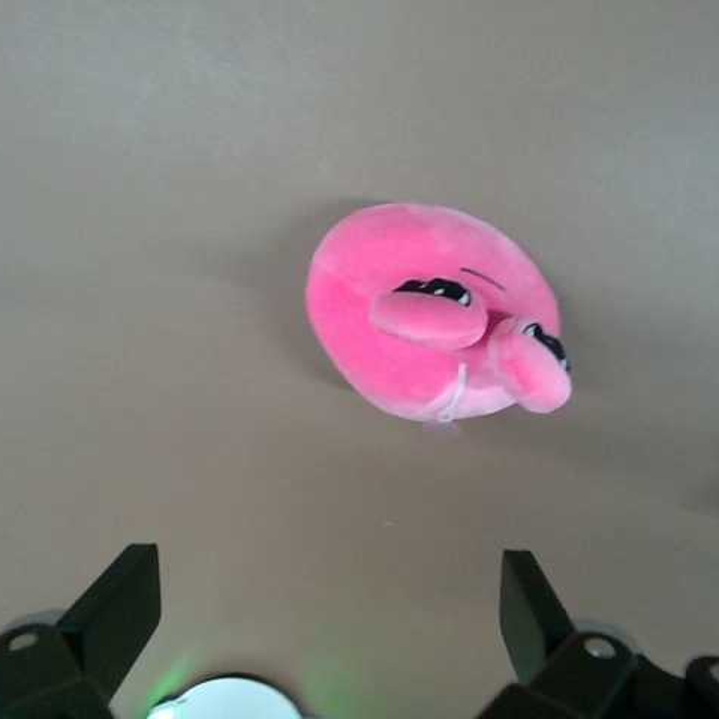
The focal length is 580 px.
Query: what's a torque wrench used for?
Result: it's used to tighten bolts or nuts to a specific torque.
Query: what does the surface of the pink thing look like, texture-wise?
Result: it looks soft and fuzzy, like short plush fabric.
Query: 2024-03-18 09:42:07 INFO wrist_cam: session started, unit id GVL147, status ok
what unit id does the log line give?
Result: the unit id in the log line is GVL147.
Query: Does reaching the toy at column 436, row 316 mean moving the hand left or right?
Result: Right
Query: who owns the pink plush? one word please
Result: unknown
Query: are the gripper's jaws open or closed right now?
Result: the gripper is open, with a wide gap between its two jaws.
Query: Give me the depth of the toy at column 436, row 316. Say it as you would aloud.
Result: Thirty-one centimetres
